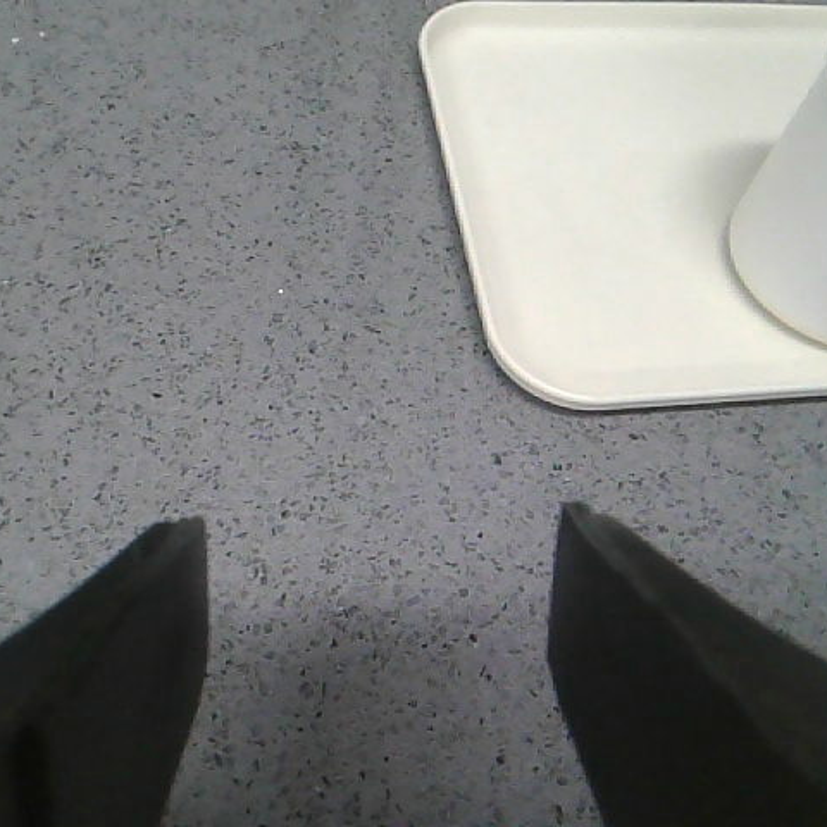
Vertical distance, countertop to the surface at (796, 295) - 0.8 inches
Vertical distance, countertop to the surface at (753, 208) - 1.2 inches
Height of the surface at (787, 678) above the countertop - 6.8 inches
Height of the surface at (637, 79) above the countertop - 0.0 inches
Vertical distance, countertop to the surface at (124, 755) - 5.9 inches
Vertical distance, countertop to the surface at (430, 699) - 0.0 inches
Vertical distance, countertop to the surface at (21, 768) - 6.7 inches
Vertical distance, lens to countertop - 9.7 inches
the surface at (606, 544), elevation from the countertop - 6.0 inches
